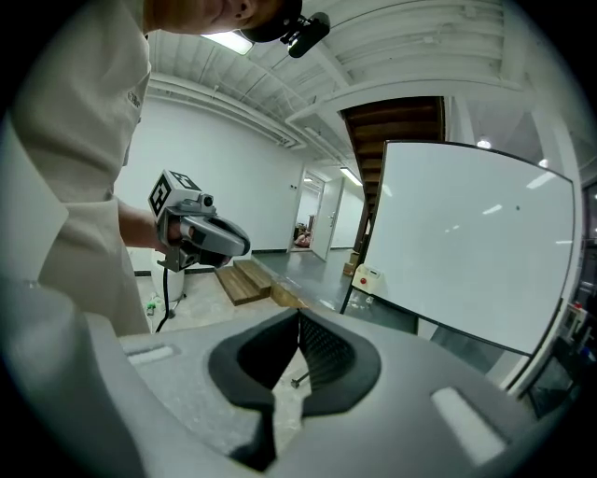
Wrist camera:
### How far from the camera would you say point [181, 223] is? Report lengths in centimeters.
About 16.0 centimeters from the camera.

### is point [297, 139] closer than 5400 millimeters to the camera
yep

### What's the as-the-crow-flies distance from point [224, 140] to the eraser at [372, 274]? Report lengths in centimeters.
255.6 centimeters or so.

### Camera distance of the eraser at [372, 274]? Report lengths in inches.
24.3 inches or so.

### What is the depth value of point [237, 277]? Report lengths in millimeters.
Maybe 2029 millimeters.

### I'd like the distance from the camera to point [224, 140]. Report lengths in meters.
The camera is 1.778 meters from point [224, 140].

